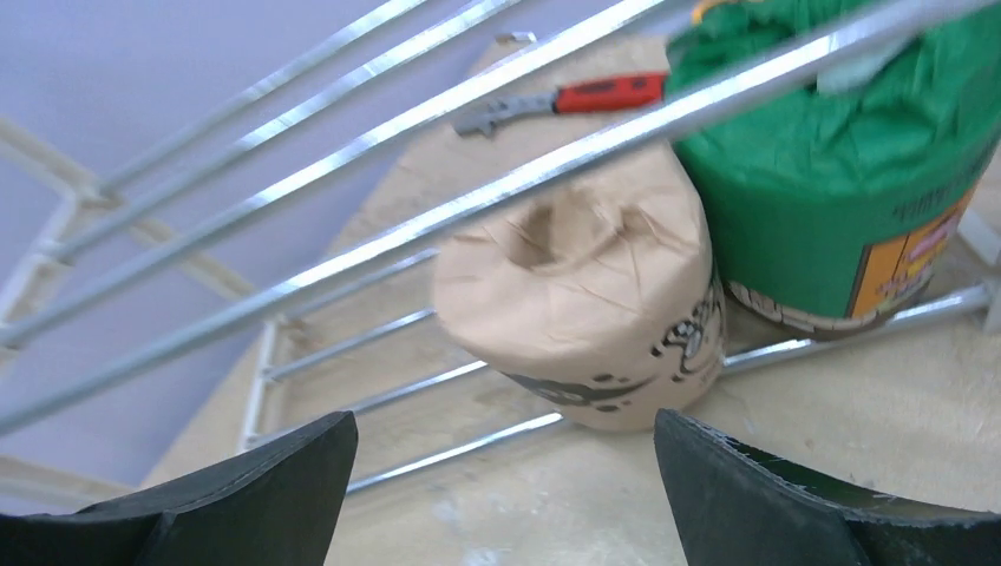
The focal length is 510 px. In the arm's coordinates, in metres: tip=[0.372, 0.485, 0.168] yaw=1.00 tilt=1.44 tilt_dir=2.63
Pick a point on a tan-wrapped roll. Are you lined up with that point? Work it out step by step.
Tan-wrapped roll: pixel (578, 297)
Spot straight below the gripper: (637, 537)
Offset right in the image ≈ 0.023 m (measured in the arm's xy plane; from this camera angle, the point appears left of the landing spot)
Offset up in the image ≈ 0.048 m
Image right, in the arm's axes = (cos(yaw), sin(yaw)) = (cos(1.00), sin(1.00)) = (0.540, 0.841)
Image up, in the arm's axes = (-sin(yaw), cos(yaw)) = (-0.841, 0.540)
Move = offset right · image right + offset up · image up = 0.023 · (0.540, 0.841) + 0.048 · (-0.841, 0.540) = (-0.028, 0.045) m
New position = tip + move = (0.372, 0.485) + (-0.028, 0.045) = (0.344, 0.530) m
Length of the move = √((-0.028)² + 0.045²) = 0.053 m
Lined up (within 0.02 m)? 0.053 ≥ 0.02, so no
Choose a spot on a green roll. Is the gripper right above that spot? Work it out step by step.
Green roll: pixel (836, 176)
Spot straight below the gripper: (637, 537)
Offset right in the image ≈ 0.110 m
Offset up in the image ≈ 0.059 m
Image right, in the arm's axes = (cos(yaw), sin(yaw)) = (cos(1.00), sin(1.00)) = (0.540, 0.841)
Image up, in the arm's axes = (-sin(yaw), cos(yaw)) = (-0.841, 0.540)
Move = offset right · image right + offset up · image up = 0.110 · (0.540, 0.841) + 0.059 · (-0.841, 0.540) = (0.010, 0.124) m
New position = tip + move = (0.372, 0.485) + (0.010, 0.124) = (0.382, 0.609) m
Length of the move = √(0.010² + 0.124²) = 0.124 m
Lined up (within 0.02 m)? 0.124 ≥ 0.02, so no
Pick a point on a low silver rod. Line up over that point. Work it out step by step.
Low silver rod: pixel (303, 61)
Spot straight below the gripper: (637, 537)
Offset right in the image ≈ -0.096 m
Offset up in the image ≈ 0.209 m
Image right, in the arm's axes = (cos(yaw), sin(yaw)) = (cos(1.00), sin(1.00)) = (0.540, 0.841)
Image up, in the arm's axes = (-sin(yaw), cos(yaw)) = (-0.841, 0.540)
Move = offset right · image right + offset up · image up = -0.096 · (0.540, 0.841) + 0.209 · (-0.841, 0.540) = (-0.228, 0.032) m
New position = tip + move = (0.372, 0.485) + (-0.228, 0.032) = (0.144, 0.517) m
Length of the move = √((-0.228)² + 0.032²) = 0.230 m
Lined up before moving (within 0.02 m)? 0.230 ≥ 0.02, so no
